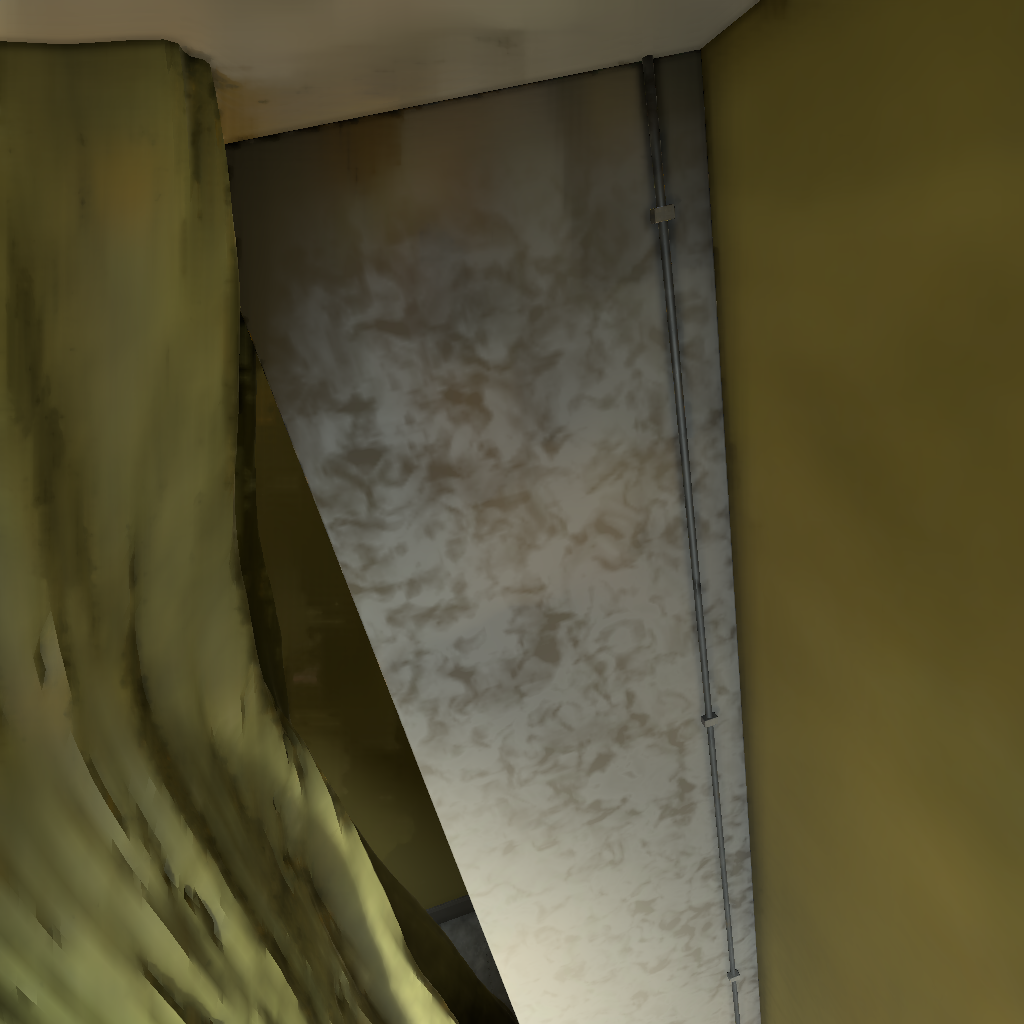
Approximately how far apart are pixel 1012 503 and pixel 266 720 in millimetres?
495

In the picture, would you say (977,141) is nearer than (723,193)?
Yes

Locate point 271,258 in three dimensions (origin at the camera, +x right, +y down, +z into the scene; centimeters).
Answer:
(-16.2, -17.0, 36.7)

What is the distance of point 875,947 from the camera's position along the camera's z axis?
18.80 inches

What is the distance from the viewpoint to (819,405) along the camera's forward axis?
0.359m

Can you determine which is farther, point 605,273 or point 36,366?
point 605,273

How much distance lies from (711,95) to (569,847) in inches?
28.63

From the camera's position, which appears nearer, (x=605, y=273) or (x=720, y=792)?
(x=605, y=273)

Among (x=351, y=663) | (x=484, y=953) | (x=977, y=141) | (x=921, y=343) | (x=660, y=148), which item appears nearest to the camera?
(x=977, y=141)

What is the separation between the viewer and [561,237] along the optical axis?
1.309 feet

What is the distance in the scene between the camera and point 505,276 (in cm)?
40.1

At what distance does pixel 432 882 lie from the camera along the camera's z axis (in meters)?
2.316

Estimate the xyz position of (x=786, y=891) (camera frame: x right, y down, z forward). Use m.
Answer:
(0.317, 0.438, 0.632)

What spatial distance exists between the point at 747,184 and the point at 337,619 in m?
1.701

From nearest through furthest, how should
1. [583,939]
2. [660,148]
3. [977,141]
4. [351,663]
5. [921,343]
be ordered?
1. [977,141]
2. [921,343]
3. [660,148]
4. [583,939]
5. [351,663]

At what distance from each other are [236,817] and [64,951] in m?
0.113

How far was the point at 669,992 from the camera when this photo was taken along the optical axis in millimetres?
786

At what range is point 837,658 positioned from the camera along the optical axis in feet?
1.365

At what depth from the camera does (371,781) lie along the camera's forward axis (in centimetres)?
205.9

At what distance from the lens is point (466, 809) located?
1.904 ft

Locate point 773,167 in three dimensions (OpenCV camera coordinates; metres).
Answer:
(0.163, -0.215, 0.341)

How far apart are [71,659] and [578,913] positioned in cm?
65.5

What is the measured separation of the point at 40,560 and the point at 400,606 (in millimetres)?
261
